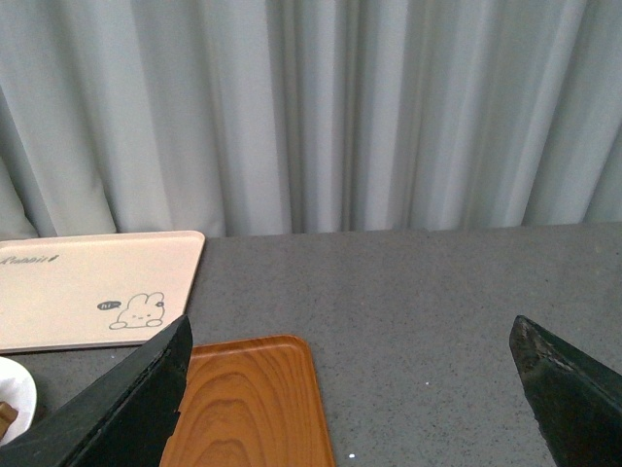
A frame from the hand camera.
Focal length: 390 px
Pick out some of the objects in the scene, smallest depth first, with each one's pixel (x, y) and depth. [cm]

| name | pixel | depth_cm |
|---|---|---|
| white plate | [17, 388] | 39.5 |
| brown wooden cutting board | [255, 403] | 40.4 |
| beige cutting board | [105, 290] | 57.8 |
| gray curtain | [247, 117] | 61.3 |

